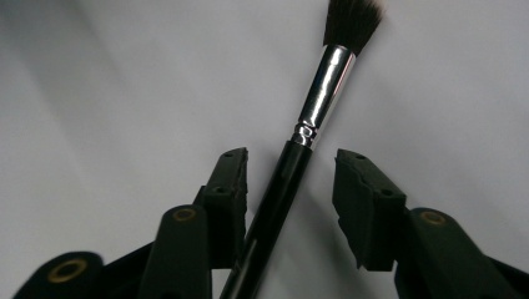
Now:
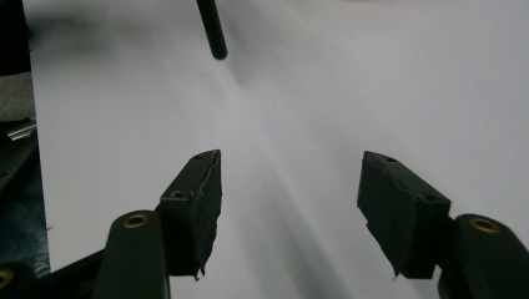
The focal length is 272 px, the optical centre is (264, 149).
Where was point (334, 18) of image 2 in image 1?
[420, 18]
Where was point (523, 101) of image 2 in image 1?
out of view
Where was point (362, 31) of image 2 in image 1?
[484, 54]
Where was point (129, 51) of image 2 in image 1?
[29, 148]
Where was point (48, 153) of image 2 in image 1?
out of view
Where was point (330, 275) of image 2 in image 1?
out of view
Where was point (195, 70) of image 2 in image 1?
[164, 189]
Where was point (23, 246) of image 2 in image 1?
out of view
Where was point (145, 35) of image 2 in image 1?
[49, 101]
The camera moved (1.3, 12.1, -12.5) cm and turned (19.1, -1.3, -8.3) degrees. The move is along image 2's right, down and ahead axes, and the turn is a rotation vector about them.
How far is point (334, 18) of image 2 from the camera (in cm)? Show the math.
Same point in image 1: (420, 18)
Lens distortion: small
Without the rotation = (420, 18) rotated by (-19.1, 1.3, 8.3) degrees = (425, 138)
Shift in y = 138 - 18 = 120 px
Pixels from centre = 138 - 149 = -11 px
Depth = (focal length * move down - pixels from centre * move ahead) / shift = (272 * 12.1 - (-11) * (-12.5)) / 120 = (3291.2 - 137.5) / 120 = 3153.7 / 120 = 26.3 cm
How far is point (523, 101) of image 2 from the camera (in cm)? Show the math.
Same point in image 1: out of view, so can't triangulate
Estimated depth ~ 19.3 cm
